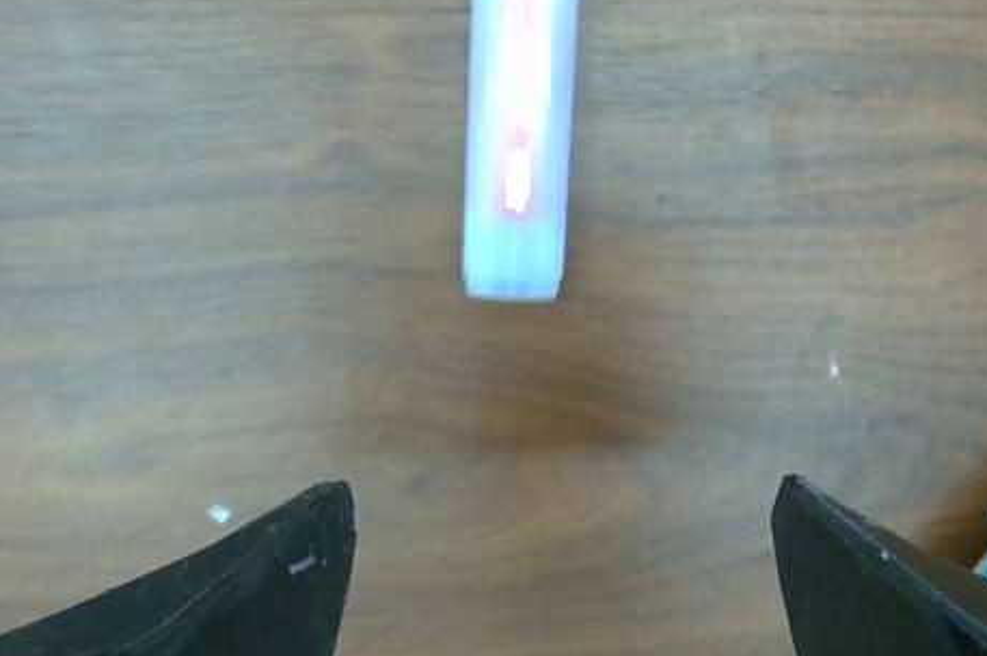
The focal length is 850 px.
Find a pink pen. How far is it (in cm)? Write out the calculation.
Pixel: (523, 16)
Endpoints: (470, 81), (571, 85)
Apparent span = sqrt((571 - 470)**2 + (85 - 81)**2) = 101 px
True span ~ 2.3 cm
Distance = focal length * true span / apparent span = 850 * 2.3 / 101 = 19.4 cm
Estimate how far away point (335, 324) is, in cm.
21.1
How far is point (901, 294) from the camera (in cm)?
21.5
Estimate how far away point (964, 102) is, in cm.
20.5
